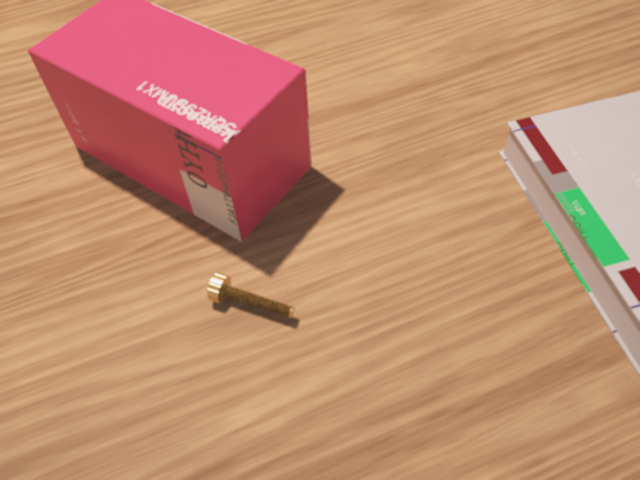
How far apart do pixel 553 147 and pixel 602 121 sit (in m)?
0.036

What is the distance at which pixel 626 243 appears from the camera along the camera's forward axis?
0.973 ft

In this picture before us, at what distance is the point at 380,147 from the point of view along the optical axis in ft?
1.221

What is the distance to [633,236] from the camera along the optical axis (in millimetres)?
299

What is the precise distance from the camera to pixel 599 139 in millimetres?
336

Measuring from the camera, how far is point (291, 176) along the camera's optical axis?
0.348 m

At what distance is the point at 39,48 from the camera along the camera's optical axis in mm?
324

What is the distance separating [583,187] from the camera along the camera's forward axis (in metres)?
0.317

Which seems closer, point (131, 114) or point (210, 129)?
point (210, 129)

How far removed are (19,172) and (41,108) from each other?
0.055 meters

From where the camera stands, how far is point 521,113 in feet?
1.262

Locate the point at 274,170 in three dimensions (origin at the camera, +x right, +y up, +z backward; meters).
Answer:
(-0.024, 0.037, -0.329)

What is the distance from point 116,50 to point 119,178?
7.7 centimetres

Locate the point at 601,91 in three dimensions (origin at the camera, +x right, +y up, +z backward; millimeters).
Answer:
(178, 94, -394)

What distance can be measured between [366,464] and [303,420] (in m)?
0.033

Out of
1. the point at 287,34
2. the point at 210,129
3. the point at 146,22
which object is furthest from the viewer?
the point at 287,34

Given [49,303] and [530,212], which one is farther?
[530,212]
